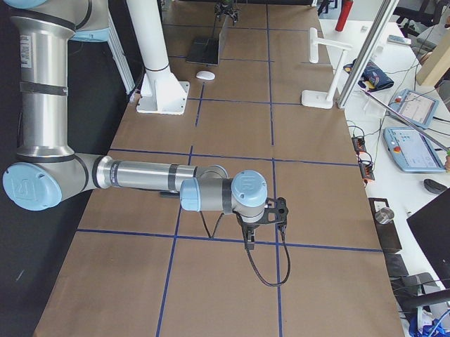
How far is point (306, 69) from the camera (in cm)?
164.7
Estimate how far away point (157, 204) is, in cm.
110.4
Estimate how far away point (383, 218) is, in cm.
108.2
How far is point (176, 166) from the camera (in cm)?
71.8
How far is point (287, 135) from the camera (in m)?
1.330
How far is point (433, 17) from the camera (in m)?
3.000
